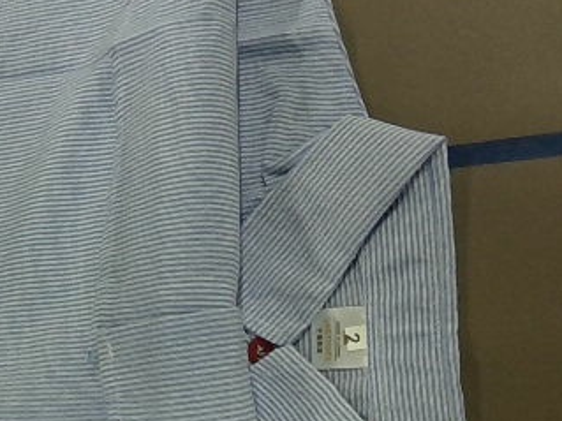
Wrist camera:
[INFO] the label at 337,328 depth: 0.34 m
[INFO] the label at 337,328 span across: 0.02 m
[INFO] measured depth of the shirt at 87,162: 0.40 m
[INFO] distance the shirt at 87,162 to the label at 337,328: 0.15 m
